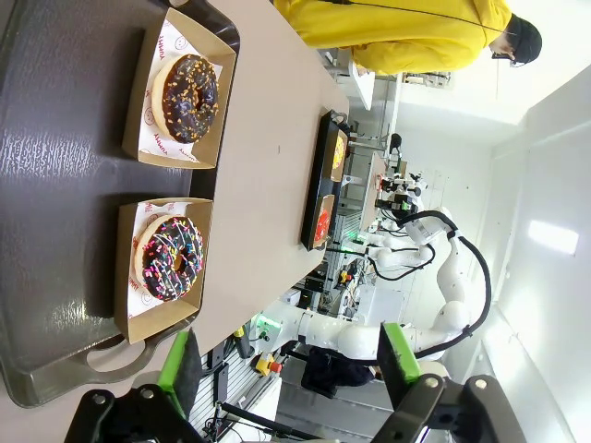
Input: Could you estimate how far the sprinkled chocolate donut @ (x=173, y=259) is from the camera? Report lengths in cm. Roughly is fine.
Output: The sprinkled chocolate donut @ (x=173, y=259) sits about 33 cm away.
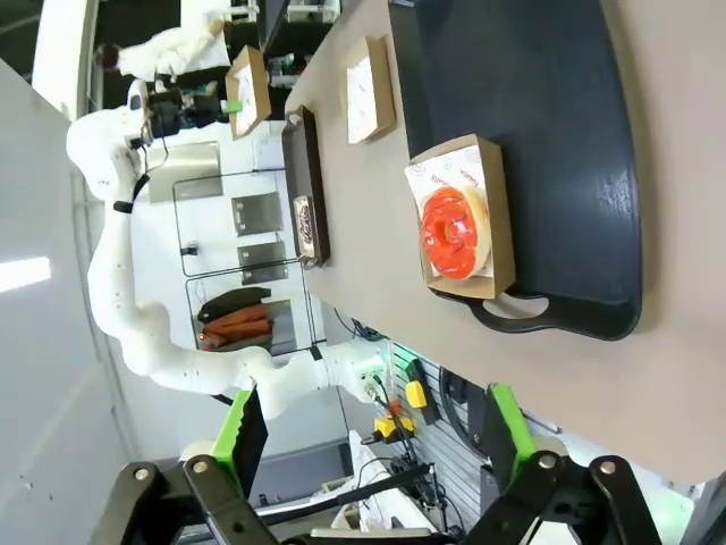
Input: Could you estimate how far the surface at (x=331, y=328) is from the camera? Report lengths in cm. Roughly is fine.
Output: The surface at (x=331, y=328) sits about 436 cm away.
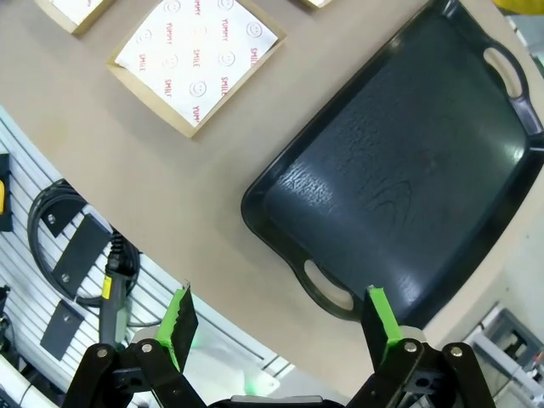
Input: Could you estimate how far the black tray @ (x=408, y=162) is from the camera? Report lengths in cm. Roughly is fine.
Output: The black tray @ (x=408, y=162) sits about 33 cm away.
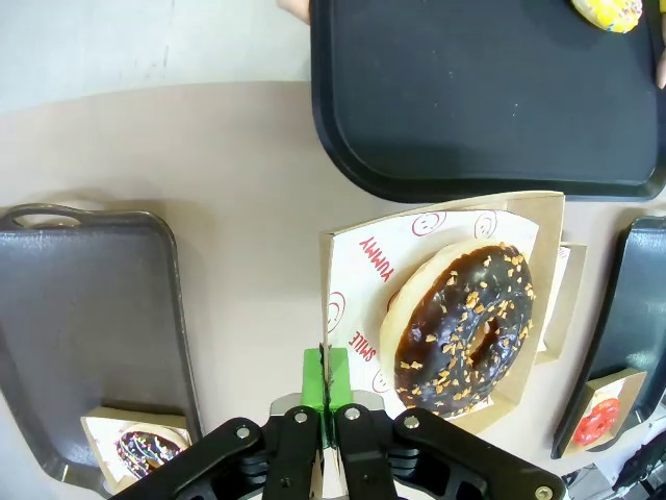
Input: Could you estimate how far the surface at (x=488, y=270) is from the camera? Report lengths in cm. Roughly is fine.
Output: The surface at (x=488, y=270) sits about 14 cm away.
